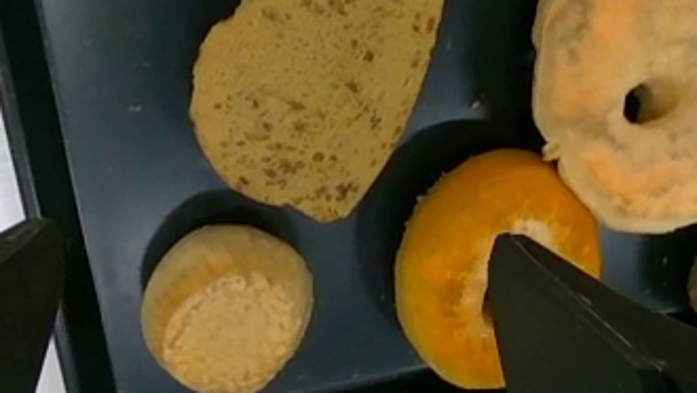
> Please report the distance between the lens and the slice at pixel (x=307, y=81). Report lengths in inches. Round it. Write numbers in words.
Twelve inches
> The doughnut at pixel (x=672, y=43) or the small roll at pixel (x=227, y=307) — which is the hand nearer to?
The small roll
